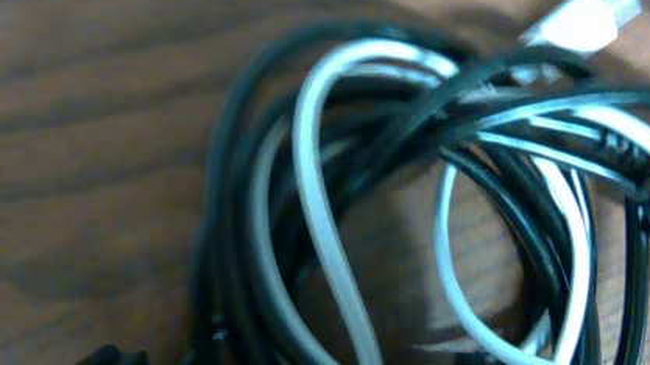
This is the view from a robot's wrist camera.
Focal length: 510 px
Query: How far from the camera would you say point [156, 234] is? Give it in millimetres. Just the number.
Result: 103
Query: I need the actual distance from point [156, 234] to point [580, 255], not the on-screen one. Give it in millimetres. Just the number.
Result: 88
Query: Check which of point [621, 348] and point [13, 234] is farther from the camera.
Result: point [621, 348]
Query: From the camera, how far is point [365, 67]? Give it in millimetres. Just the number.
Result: 100
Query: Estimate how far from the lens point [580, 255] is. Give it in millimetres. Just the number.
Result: 107
